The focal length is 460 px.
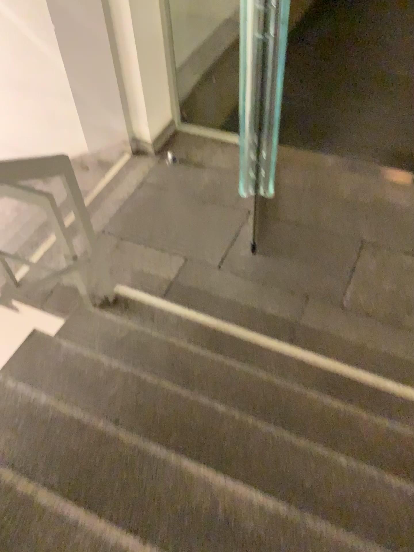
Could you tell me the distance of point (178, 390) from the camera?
1.87 m

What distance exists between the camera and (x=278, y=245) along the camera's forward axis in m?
2.99

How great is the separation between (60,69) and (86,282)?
196cm

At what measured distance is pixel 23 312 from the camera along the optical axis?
11.0ft

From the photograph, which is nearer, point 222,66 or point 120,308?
point 120,308

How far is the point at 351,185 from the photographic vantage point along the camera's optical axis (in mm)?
3354

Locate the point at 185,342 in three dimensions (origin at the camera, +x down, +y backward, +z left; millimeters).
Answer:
(357, -2264, 101)

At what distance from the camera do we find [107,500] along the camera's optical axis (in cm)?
143

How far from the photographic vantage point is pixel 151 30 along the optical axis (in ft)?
10.3

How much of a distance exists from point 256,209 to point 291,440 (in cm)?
166

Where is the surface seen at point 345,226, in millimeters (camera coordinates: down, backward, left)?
(-294, -3092, -932)

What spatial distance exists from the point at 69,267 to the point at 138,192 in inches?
48.2

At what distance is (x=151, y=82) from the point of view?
3373 millimetres

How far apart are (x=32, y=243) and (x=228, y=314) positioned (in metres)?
1.75

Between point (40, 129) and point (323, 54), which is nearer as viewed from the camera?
point (40, 129)

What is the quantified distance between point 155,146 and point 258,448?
8.93ft

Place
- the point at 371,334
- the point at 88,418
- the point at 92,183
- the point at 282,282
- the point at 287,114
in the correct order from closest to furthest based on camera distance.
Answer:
the point at 88,418, the point at 371,334, the point at 282,282, the point at 92,183, the point at 287,114

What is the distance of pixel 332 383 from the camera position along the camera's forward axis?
2.15 metres

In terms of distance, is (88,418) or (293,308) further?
(293,308)

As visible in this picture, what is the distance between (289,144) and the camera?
146 inches

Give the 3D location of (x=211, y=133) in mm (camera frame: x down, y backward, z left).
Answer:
(-1144, -3861, -44)

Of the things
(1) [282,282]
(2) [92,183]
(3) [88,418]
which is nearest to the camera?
(3) [88,418]

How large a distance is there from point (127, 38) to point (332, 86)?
6.94ft
